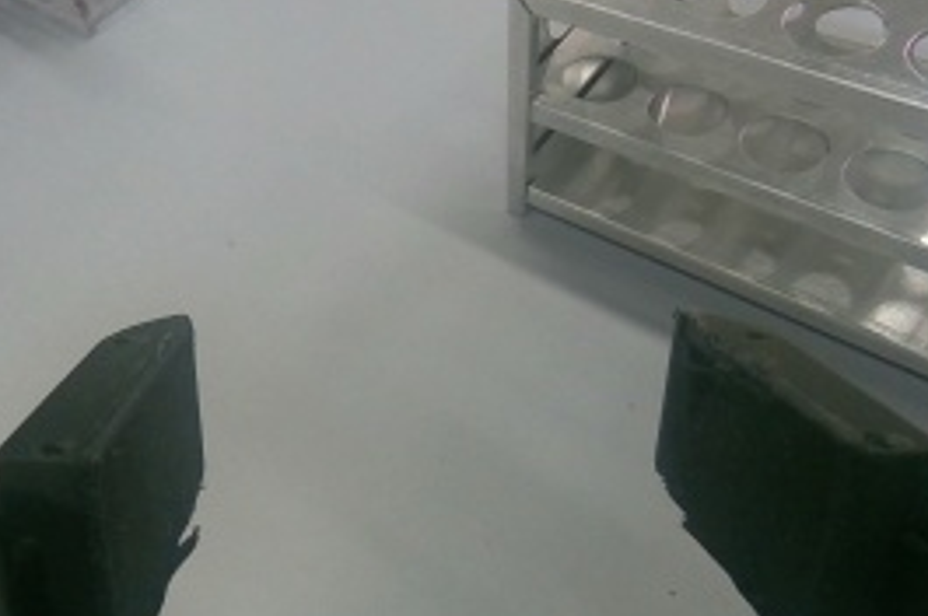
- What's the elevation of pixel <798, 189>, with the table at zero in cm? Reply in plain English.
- It's 4.6 centimetres up.
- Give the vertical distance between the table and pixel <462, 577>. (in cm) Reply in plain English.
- Its height is 0.0 centimetres.
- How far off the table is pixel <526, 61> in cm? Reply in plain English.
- Its height is 5.4 centimetres.
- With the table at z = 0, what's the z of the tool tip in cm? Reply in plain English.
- The drop is 7.3 centimetres.
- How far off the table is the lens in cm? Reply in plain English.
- The camera is at 17.3 centimetres.
